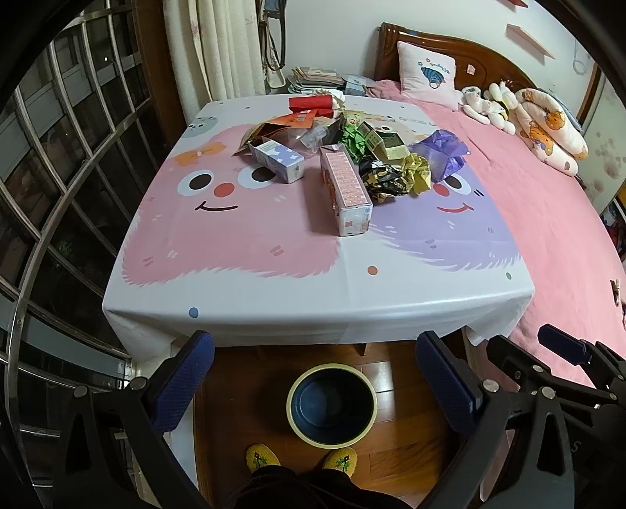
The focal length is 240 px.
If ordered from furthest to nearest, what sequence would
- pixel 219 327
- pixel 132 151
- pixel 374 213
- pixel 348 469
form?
pixel 348 469 → pixel 132 151 → pixel 374 213 → pixel 219 327

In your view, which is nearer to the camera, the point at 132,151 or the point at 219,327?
the point at 219,327

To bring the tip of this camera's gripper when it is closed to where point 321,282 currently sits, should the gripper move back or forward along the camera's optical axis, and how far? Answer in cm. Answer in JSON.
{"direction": "forward", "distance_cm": 14.0}

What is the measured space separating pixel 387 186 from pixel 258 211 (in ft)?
0.596

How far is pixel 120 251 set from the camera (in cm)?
28.6

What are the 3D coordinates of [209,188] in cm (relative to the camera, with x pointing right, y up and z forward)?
(-16.4, 12.4, 35.1)

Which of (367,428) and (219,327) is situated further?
(367,428)

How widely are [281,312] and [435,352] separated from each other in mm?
184

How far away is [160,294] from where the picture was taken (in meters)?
0.256

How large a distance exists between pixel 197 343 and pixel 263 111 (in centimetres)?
59.7

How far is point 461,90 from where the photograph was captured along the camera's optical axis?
3.395 feet

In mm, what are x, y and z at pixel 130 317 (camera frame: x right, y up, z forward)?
(-247, -72, 255)

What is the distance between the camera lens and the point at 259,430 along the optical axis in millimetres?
694

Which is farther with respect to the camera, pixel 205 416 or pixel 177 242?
pixel 205 416

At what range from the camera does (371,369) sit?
0.823 m

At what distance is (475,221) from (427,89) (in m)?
1.074

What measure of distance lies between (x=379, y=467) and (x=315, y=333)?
0.772m

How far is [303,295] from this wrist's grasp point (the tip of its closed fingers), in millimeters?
132

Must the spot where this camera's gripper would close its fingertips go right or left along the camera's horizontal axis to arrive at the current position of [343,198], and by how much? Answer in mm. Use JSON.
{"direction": "right", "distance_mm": 36}

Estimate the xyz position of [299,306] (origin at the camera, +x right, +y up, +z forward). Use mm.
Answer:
(-13, -44, 256)

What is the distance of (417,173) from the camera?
13.41 inches

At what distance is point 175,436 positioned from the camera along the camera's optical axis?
0.479 m

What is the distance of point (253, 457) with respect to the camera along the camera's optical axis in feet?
1.976

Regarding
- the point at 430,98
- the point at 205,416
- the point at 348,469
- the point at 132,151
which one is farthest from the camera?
the point at 430,98

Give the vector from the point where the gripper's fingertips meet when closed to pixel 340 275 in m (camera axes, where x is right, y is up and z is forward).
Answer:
(0.033, 0.023, 0.145)

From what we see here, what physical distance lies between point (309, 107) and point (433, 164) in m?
0.261

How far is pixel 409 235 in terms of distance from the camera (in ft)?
1.015
